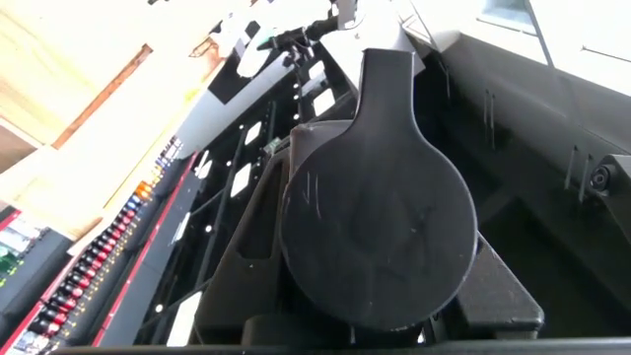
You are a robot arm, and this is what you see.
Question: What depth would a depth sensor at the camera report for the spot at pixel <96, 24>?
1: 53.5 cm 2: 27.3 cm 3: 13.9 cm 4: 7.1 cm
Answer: 1

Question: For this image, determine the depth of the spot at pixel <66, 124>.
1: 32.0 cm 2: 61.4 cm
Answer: 2

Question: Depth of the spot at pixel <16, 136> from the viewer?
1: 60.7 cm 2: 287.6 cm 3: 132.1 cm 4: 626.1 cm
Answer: 1

